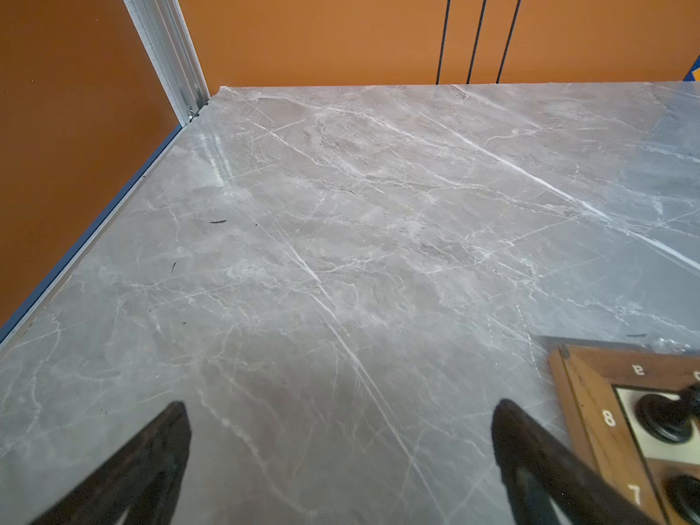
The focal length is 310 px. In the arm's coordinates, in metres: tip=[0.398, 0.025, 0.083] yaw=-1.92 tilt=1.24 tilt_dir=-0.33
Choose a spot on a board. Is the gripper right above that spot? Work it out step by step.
Board: at (603, 378)
Where the gripper would land: (348, 472)
Error right in the picture ≈ 0.121 m
Error up in the picture ≈ 0.029 m
Picture right, in the arm's axes = (cos(yaw), sin(yaw)) = (cos(-1.92), sin(-1.92)) = (-0.342, -0.940)
Picture up, in the arm's axes = (-sin(yaw), cos(yaw)) = (0.940, -0.342)
Move = error right · picture right + error up · picture up = 0.121 · (-0.342, -0.940) + 0.029 · (0.940, -0.342) = (-0.014, -0.124) m
Target = tip + move = (0.398, 0.025) + (-0.014, -0.124) = (0.384, -0.099) m
Length of the move = √((-0.014)² + (-0.124)²) = 0.125 m
Lined up (within 0.02 m)? 0.125 ≥ 0.02, so no
